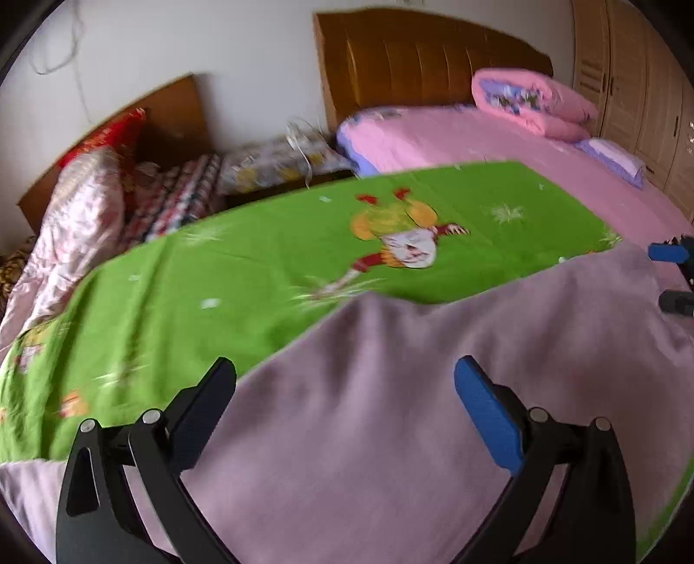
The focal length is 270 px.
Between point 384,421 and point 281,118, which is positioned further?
point 281,118

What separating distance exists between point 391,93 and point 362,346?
1.345 m

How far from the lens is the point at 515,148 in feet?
2.291

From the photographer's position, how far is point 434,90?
107.9cm

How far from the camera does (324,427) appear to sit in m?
0.147

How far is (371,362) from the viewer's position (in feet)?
0.521

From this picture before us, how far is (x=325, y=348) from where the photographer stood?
6.38 inches

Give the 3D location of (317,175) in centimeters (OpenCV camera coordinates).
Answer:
(-11.6, -44.6, 101.7)

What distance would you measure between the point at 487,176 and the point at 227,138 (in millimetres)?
1277

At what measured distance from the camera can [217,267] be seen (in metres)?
0.258

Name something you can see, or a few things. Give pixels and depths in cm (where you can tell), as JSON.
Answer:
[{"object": "pink bedspread", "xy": [476, 138], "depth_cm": 75.7}, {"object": "wooden headboard", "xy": [416, 55]}, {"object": "patterned pillow", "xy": [83, 203]}, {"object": "green sheet", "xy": [260, 261], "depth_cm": 25.7}, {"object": "pants", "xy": [391, 413], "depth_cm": 14.3}, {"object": "folded pink quilt", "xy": [534, 102], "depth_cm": 75.7}]

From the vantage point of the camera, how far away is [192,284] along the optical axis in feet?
0.804

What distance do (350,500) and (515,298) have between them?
0.585 ft

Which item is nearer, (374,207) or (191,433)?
(191,433)

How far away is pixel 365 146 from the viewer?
908 millimetres

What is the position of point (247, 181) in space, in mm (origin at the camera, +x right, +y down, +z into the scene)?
(-390, -415, 955)

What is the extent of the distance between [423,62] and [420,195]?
1.241 m

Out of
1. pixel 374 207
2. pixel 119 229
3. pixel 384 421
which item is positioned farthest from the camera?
pixel 119 229
